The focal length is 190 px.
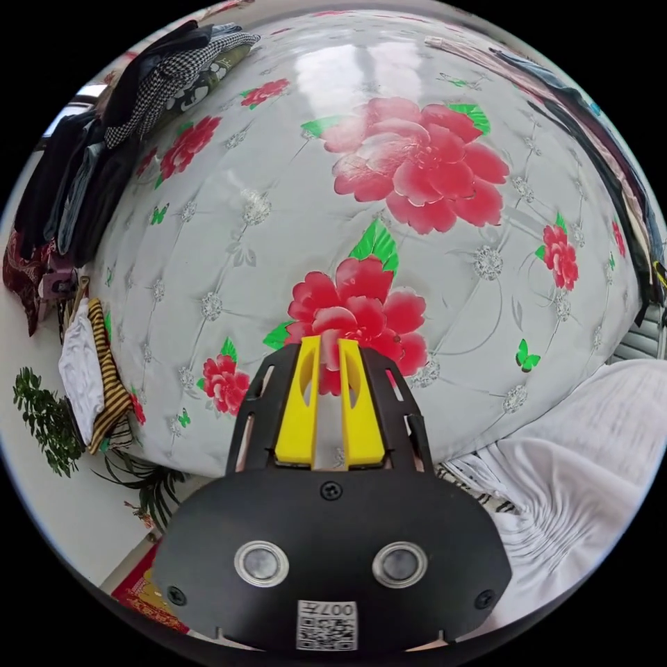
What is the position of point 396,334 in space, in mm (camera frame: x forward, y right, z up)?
(166, 51, 4)

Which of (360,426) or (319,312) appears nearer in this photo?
(360,426)

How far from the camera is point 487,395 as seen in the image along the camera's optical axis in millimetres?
156

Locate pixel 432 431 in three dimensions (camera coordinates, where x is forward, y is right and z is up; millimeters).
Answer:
(171, 96, -94)

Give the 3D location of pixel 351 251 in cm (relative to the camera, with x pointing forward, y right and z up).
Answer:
(16.1, 1.2, 7.6)

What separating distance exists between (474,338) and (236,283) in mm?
239

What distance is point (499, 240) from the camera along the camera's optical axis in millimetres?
133

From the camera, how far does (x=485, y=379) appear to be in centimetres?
15.5

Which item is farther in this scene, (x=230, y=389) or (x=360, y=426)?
(x=230, y=389)

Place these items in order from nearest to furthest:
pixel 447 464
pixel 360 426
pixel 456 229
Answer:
pixel 360 426 → pixel 456 229 → pixel 447 464

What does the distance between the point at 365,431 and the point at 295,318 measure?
0.132 meters

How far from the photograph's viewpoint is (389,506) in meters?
0.041

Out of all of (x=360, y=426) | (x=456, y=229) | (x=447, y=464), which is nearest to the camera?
(x=360, y=426)

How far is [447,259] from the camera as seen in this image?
0.147 meters

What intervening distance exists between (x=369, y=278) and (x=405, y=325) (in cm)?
5.1

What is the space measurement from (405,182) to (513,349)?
0.627 ft

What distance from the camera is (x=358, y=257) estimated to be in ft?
0.526

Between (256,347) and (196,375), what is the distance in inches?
4.32

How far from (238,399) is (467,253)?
0.925 ft

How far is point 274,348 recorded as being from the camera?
0.188m

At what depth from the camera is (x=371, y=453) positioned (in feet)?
0.204

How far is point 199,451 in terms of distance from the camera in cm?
23.7

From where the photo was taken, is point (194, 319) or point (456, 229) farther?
point (194, 319)
